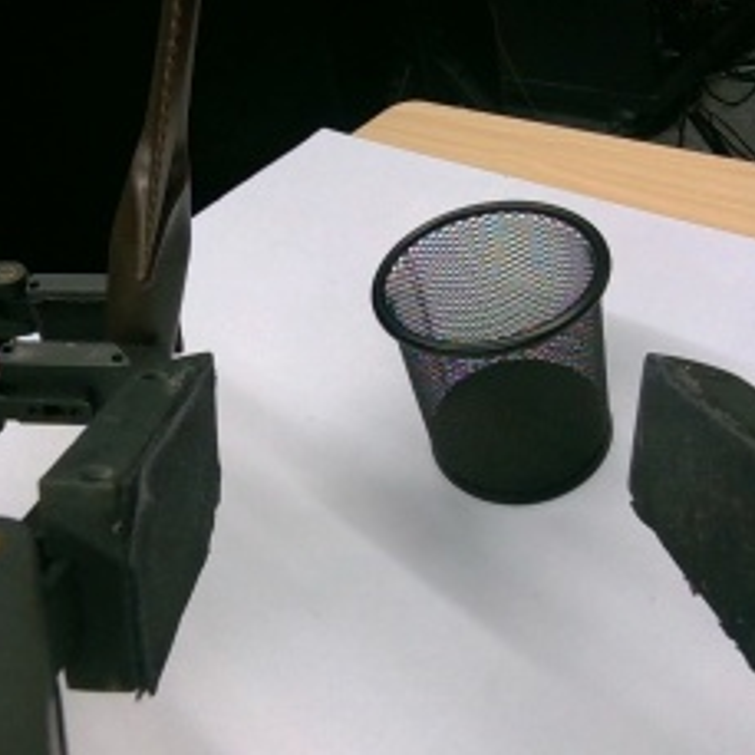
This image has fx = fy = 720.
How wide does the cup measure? Something like 0.074 m.
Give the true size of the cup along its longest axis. Maybe 0.126 m.
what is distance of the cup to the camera Its depth is about 0.321 m.
